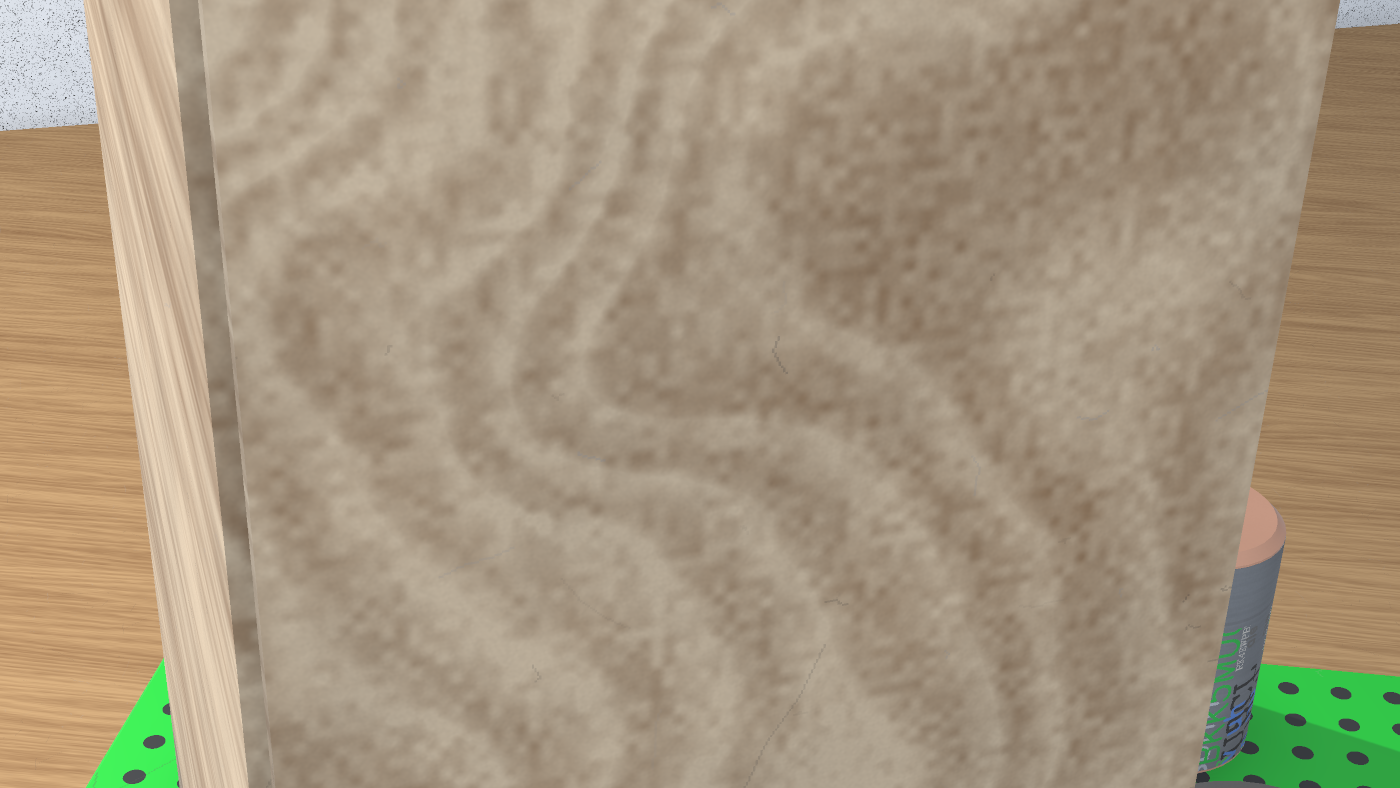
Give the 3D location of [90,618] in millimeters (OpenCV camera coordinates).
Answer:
(-738, 272, 2451)

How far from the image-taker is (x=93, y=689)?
2.33 meters

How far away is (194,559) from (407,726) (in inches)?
3.46

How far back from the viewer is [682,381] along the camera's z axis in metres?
0.29

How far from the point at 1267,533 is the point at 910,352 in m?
0.54

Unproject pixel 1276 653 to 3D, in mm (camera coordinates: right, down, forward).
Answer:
(699, 315, 2455)

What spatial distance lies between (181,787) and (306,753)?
0.39 metres

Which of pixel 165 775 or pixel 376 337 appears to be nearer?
pixel 376 337

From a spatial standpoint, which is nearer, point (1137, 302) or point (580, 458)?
point (580, 458)

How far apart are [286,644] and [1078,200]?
134 mm

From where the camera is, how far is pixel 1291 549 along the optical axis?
8.731ft

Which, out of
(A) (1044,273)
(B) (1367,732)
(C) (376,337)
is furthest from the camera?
(B) (1367,732)

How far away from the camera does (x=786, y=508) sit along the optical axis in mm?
312

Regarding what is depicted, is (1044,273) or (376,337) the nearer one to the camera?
(376,337)

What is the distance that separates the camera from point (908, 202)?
0.961 feet

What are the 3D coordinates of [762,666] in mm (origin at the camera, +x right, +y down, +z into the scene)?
(10, 44, 325)

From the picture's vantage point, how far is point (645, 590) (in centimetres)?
31.0

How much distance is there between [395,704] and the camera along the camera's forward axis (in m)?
0.30

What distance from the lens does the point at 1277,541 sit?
80.2 centimetres

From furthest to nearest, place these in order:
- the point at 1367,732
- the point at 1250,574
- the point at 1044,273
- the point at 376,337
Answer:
the point at 1367,732 > the point at 1250,574 > the point at 1044,273 > the point at 376,337

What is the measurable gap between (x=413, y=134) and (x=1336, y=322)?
3.18 metres

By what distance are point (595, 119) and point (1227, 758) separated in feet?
2.12

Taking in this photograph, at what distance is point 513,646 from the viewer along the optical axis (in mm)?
307
